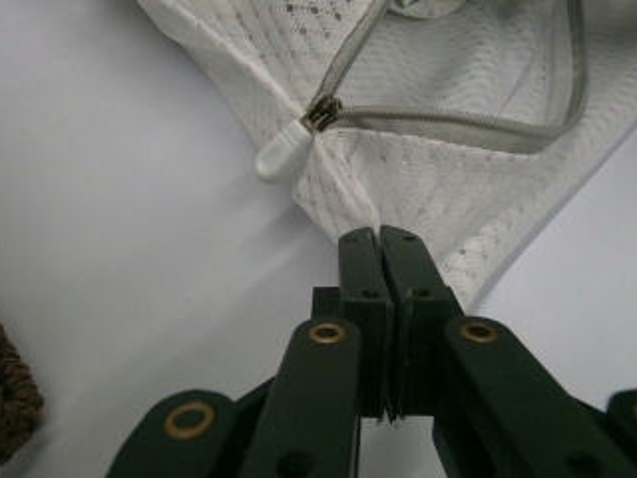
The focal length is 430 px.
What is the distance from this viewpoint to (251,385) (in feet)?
0.371

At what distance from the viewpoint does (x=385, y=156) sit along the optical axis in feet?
0.414

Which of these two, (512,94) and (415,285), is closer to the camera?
(415,285)

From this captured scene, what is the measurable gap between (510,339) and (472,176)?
76 millimetres

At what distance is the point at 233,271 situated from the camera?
132 millimetres

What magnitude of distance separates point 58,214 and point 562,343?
16.5 centimetres

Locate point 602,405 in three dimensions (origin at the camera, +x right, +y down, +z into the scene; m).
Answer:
(0.080, 0.047, 0.118)

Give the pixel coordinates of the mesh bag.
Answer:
[464, 200]

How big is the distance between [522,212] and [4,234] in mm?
163

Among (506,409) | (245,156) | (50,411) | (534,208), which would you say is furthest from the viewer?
(245,156)

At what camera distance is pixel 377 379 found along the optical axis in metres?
0.078

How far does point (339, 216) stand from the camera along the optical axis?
11.2cm

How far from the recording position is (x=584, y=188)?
0.160 m

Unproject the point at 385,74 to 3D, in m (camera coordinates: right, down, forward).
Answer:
(0.026, -0.065, 0.169)

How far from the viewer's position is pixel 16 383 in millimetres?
108

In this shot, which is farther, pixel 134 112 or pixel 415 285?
pixel 134 112

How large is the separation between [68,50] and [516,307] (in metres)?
0.208

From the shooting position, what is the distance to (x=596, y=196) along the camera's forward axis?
6.21 inches
